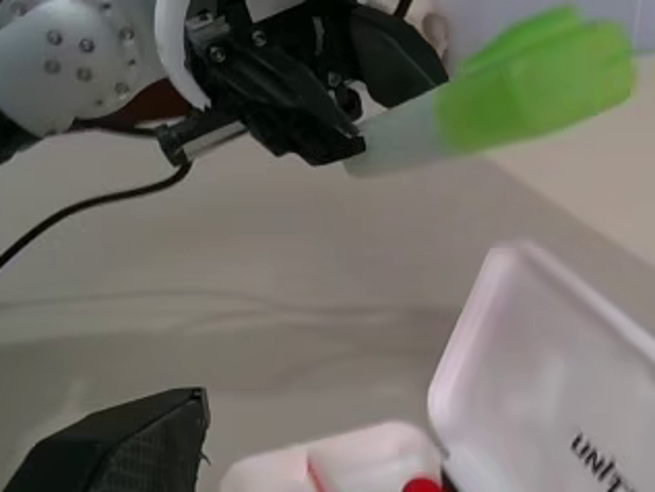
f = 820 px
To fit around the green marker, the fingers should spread 2.2 cm.
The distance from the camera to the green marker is 16.9 cm.
